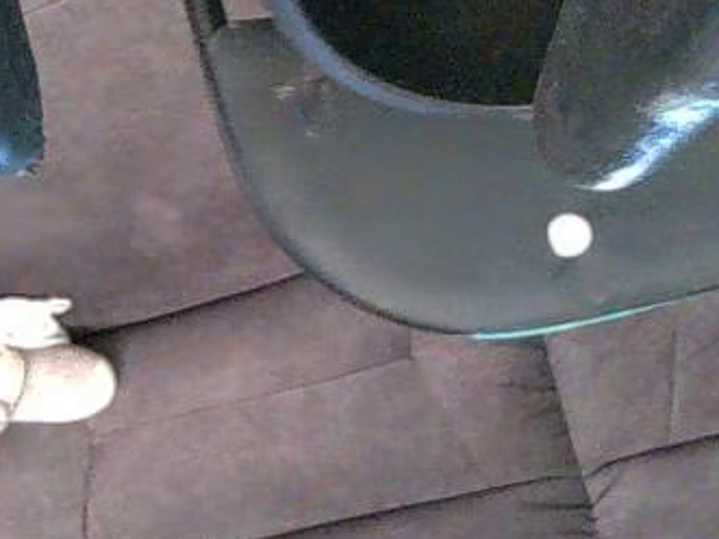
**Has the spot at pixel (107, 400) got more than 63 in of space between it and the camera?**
no

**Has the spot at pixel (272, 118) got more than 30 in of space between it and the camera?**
no

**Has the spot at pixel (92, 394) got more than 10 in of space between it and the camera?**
yes

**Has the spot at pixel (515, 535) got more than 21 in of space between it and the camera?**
yes

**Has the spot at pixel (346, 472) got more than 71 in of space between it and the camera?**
no

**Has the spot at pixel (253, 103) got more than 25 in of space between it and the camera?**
no

